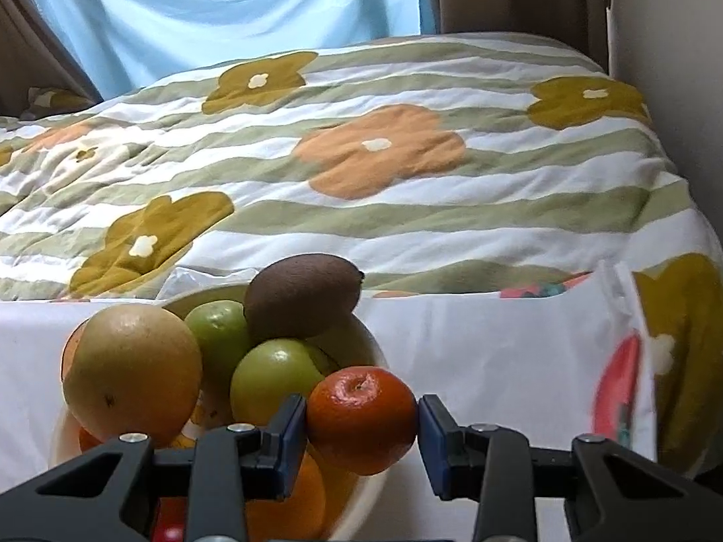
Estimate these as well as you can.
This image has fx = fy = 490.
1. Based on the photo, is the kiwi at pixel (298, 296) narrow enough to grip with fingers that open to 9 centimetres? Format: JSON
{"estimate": true}
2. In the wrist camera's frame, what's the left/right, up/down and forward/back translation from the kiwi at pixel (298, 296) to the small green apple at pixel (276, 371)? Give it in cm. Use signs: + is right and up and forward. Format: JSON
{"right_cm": -0.8, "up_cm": -3.5, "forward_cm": -2.2}
